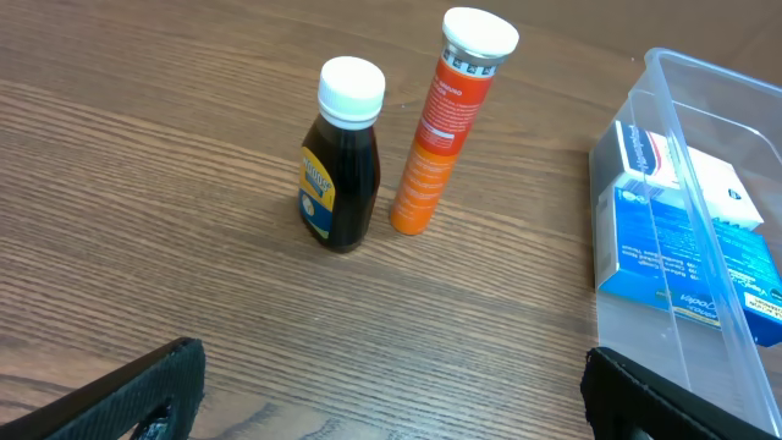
Which of these two is closer to the gripper's fingertips: the container located at [733, 355] or the white cap located at [351, 91]? Format: JSON
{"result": "white cap"}

Does the container located at [733, 355] need to move down or up in the image so that it reaches the orange tube located at [446, 122]? Format: JSON
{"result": "up"}

Which lateral side of the orange tube located at [446, 122], as seen in the photo, are the fingertips on? Format: JSON
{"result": "left"}

